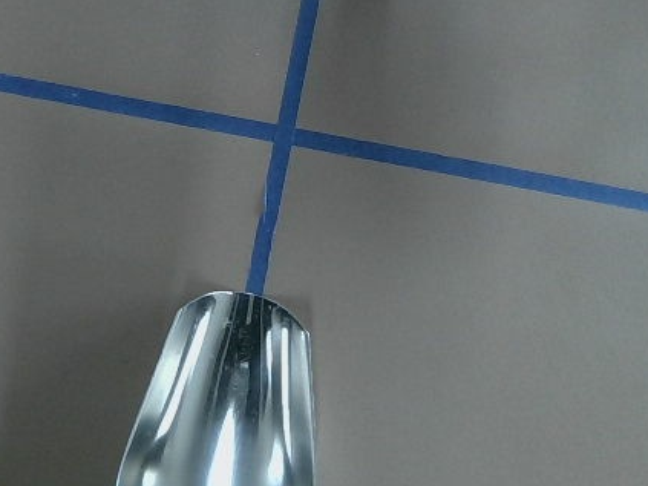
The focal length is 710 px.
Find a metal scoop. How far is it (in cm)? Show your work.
Position in the image: (218, 463)
Edge pixels: (129, 438), (313, 438)
Apparent size = 313 − 129 = 184 px
Actual size ≈ 9.4 cm
Depth = focal length × actual size ÷ apparent size = 710 × 9.4 ÷ 184 = 36.3 cm
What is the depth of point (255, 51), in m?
0.393
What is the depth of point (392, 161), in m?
0.391
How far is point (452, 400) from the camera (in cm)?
38.5
